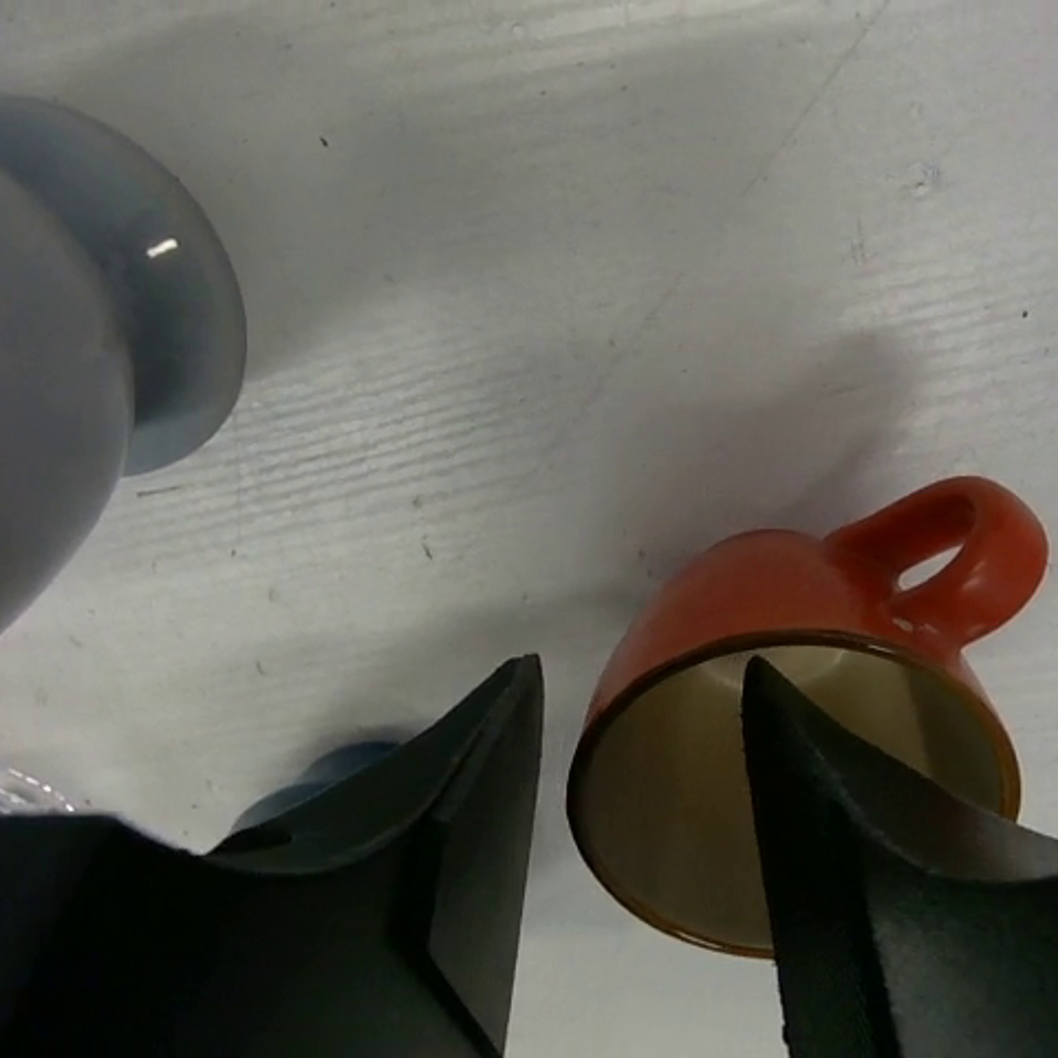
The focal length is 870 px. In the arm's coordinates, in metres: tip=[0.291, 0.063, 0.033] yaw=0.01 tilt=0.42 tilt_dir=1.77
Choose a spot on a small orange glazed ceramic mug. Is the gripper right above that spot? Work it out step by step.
Small orange glazed ceramic mug: pixel (748, 589)
Where the gripper would land: (637, 647)
Error right in the picture ≈ 0.018 m
Error up in the picture ≈ 0.018 m
Picture right, in the arm's axes = (cos(yaw), sin(yaw)) = (cos(0.01), sin(0.01)) = (1.000, 0.010)
Picture up, in the arm's axes = (-sin(yaw), cos(yaw)) = (-0.010, 1.000)
Move = error right * picture right + error up * picture up = 0.018 * (1.000, 0.010) + 0.018 * (-0.010, 1.000) = (0.018, 0.018) m
New position = tip + move = (0.291, 0.063) + (0.018, 0.018) = (0.309, 0.081) m
Length of the move = sqrt(0.018^2 + 0.018^2) = 0.025 m
Lined up (within 0.02 m)? 0.025 >= 0.02, so no
